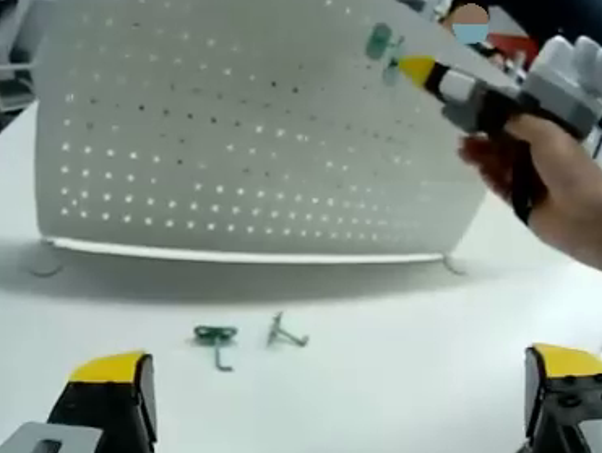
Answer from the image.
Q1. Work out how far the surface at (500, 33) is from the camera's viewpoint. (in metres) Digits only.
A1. 3.095

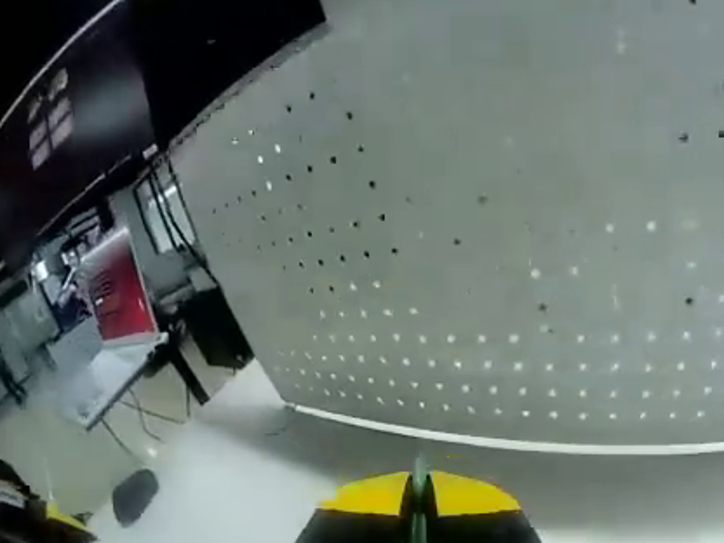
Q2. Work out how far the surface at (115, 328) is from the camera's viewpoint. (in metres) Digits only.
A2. 0.721

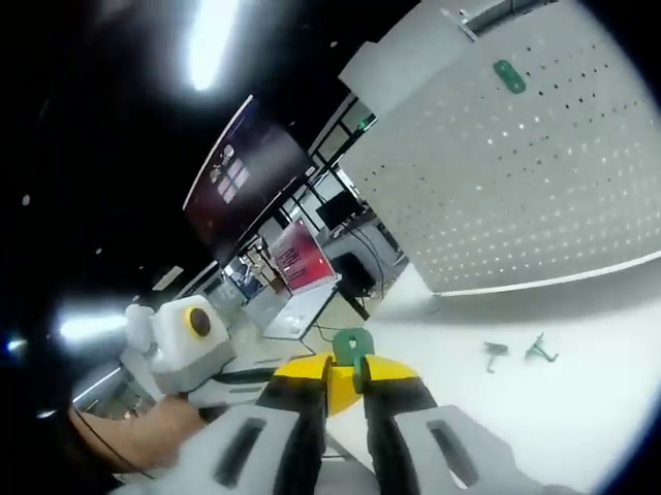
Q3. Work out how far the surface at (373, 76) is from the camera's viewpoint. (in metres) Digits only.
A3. 2.099

